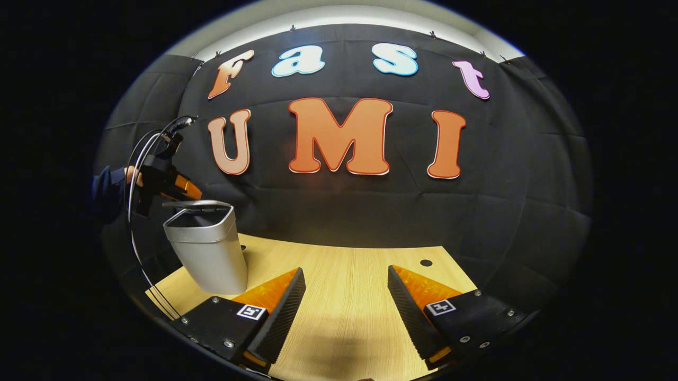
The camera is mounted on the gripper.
depth from camera for the desk seen at column 344, row 297
(in metres)
0.44 m
camera to the spot at pixel column 350, row 192 distance pls
(in metres)
0.62 m
Say which is nearer to the lens: the spot at pixel column 280, row 257 or the spot at pixel column 365, row 301.
the spot at pixel column 365, row 301
How far does the spot at pixel column 282, row 118 lie from the point of view of this shot (metres)?
0.55 m
Is it the spot at pixel column 246, row 232 or the spot at pixel column 460, row 218 that's closer to the camera?
the spot at pixel column 460, row 218
